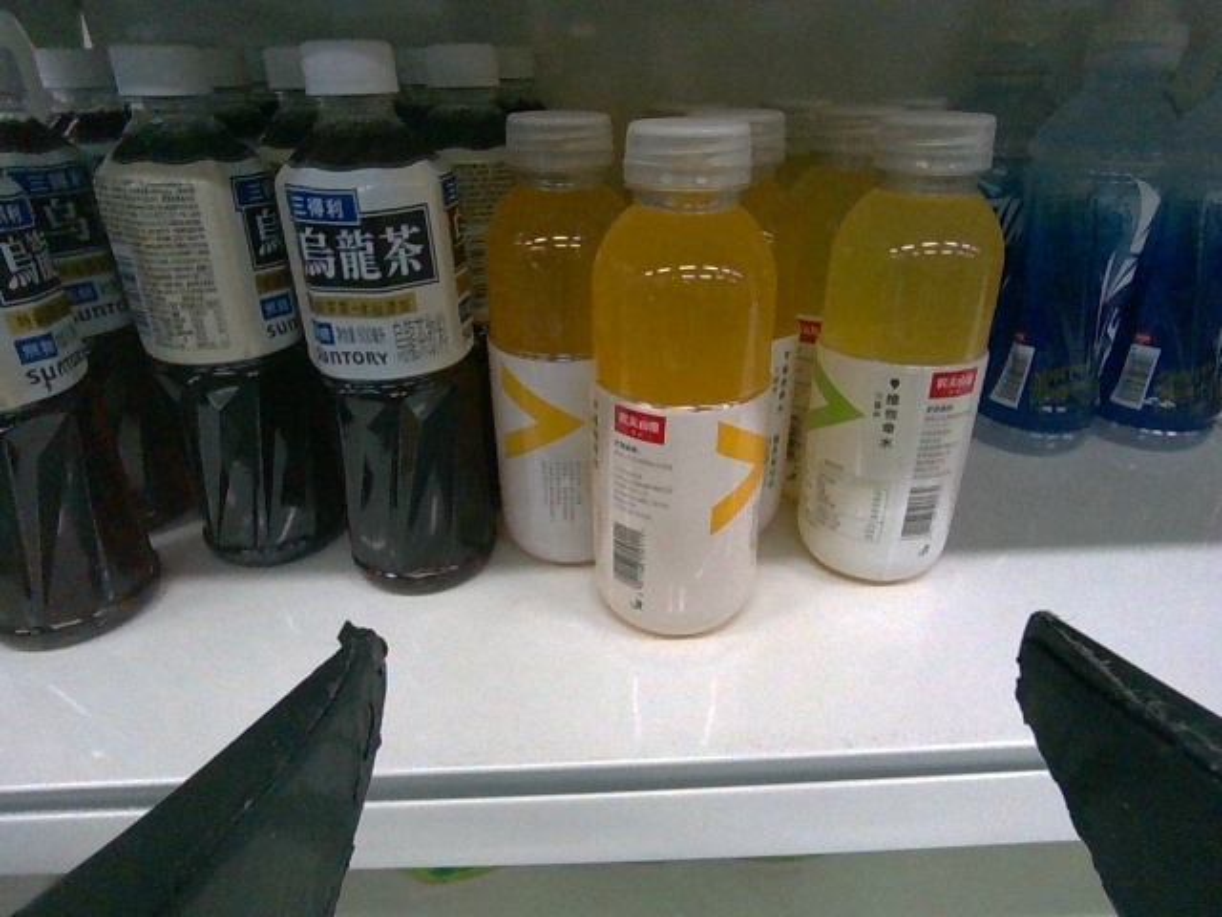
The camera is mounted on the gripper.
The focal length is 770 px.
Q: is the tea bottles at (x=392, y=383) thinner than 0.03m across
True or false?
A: False
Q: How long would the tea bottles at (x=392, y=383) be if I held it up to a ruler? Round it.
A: Based on the photo, the length of the tea bottles at (x=392, y=383) is estimated at 0.20m.
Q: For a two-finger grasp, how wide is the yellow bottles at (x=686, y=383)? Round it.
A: A gripper closing on the yellow bottles at (x=686, y=383) needs an opening of about 0.06m.
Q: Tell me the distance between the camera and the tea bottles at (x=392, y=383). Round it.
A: The tea bottles at (x=392, y=383) are at a depth of 0.28m.
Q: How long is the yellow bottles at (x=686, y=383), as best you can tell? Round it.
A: In real life, the yellow bottles at (x=686, y=383) are about 0.18m long.
